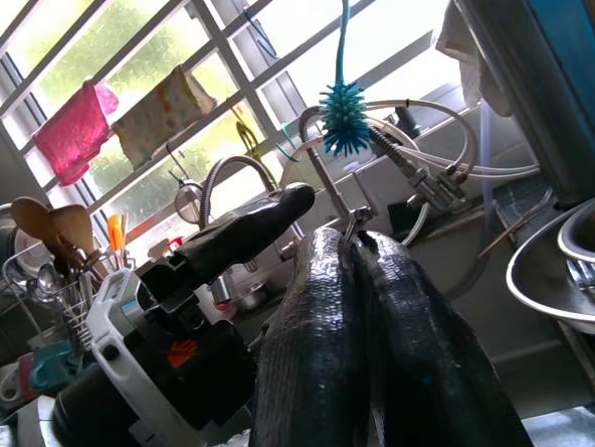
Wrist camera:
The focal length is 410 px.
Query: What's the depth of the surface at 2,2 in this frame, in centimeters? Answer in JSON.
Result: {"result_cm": 89.8}
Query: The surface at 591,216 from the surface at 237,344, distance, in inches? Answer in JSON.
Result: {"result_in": 8.9}
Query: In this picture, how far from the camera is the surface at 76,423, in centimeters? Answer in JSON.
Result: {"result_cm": 15.1}
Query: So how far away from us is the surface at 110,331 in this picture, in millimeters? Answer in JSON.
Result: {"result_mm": 151}
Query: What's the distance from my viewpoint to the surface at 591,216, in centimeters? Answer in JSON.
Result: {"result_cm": 23.9}
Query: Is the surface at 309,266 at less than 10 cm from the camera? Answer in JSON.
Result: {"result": true}
